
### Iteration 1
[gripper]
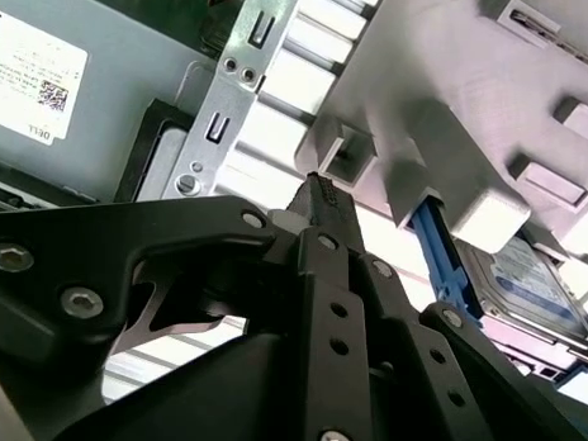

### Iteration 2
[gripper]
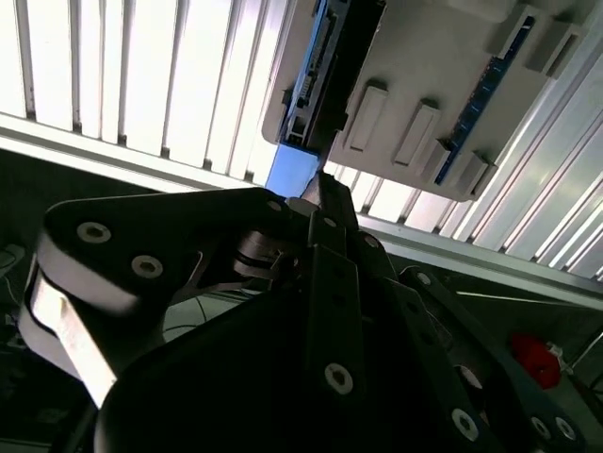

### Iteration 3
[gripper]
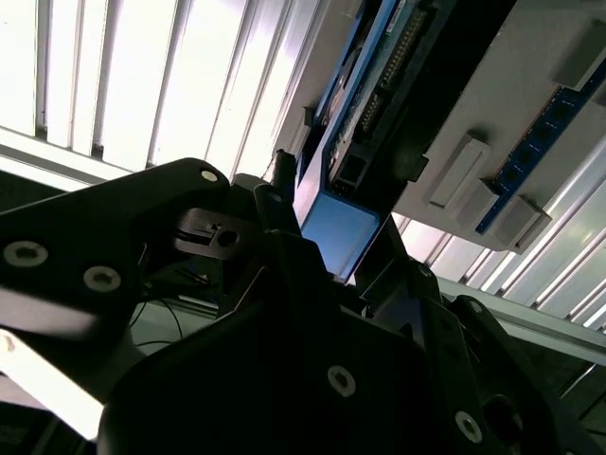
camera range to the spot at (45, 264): 63 millimetres.
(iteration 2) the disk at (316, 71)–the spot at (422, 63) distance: 172 millimetres.
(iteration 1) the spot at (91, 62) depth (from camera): 184 millimetres.
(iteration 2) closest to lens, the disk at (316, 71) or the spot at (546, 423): The spot at (546, 423).
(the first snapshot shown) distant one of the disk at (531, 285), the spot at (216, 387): The disk at (531, 285).
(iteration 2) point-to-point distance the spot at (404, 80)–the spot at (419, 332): 262 millimetres.
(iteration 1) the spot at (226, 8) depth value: 238 millimetres.
